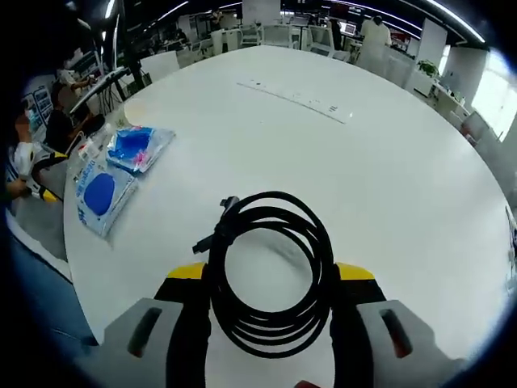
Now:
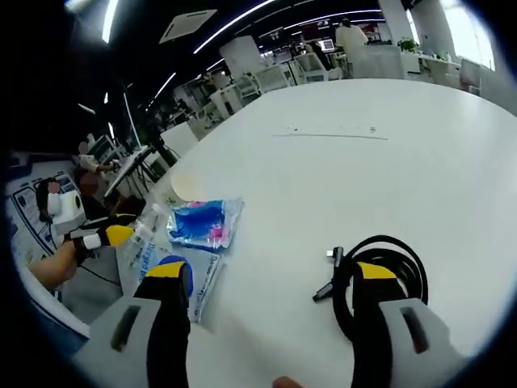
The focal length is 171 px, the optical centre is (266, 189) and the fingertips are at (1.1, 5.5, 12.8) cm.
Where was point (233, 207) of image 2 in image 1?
[161, 136]
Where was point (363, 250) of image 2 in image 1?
[253, 209]
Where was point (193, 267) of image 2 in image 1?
[115, 186]
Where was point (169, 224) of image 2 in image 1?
[110, 143]
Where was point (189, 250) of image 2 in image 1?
[117, 170]
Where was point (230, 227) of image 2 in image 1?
[152, 155]
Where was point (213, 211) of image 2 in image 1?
[144, 137]
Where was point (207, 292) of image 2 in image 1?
[115, 209]
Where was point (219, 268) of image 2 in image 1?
[130, 190]
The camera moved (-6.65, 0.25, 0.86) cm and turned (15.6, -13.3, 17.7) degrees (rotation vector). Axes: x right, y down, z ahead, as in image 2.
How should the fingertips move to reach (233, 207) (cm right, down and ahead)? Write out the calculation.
Match in image 1: (161, 136)
Lens distortion: too large to triangulate
Estimated depth ≈ 28.6 cm
Right of the camera ≈ -5.7 cm
Down from the camera ≈ 3.0 cm
From the fingertips = (right, down, depth) - fingertips = (-5.7, 3.0, 28.6) - (1.1, 5.5, 12.8) = (-6.8, -2.5, 15.8) cm
Would closing now pinch that exact spot? no
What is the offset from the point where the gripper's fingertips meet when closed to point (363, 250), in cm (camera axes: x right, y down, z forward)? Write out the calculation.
Match in image 1: (253, 209)
Lens distortion: too large to triangulate
Estimated depth ≈ 14.7 cm
Right of the camera ≈ 10.0 cm
Down from the camera ≈ 6.3 cm
From the fingertips = (right, down, depth) - fingertips = (10.0, 6.3, 14.7) - (1.1, 5.5, 12.8) = (8.9, 0.8, 1.9) cm
Would closing now pinch that exact spot? no
